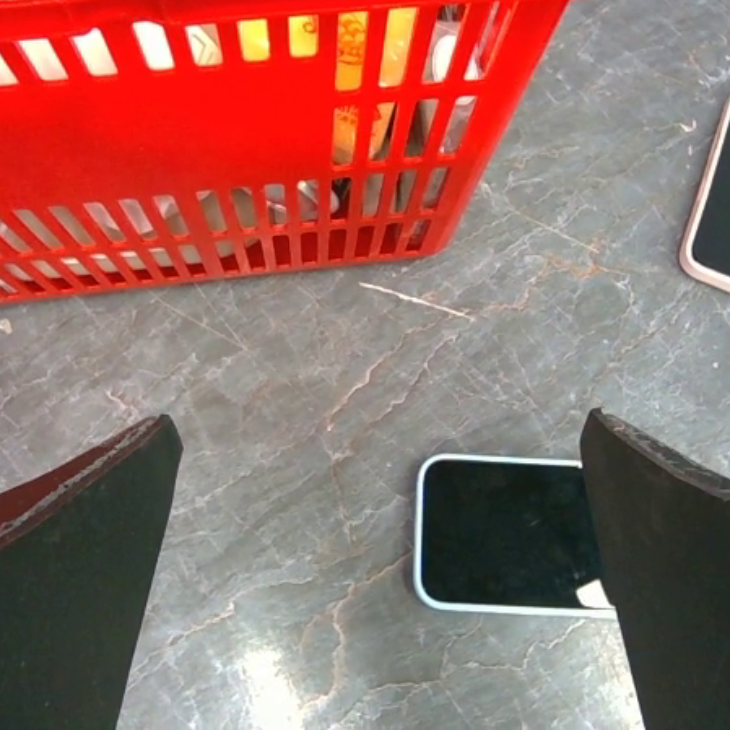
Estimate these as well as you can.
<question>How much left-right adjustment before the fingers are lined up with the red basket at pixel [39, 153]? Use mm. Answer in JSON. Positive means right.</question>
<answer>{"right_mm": -127}</answer>
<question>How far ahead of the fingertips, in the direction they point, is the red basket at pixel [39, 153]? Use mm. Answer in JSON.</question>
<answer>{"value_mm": 139}</answer>
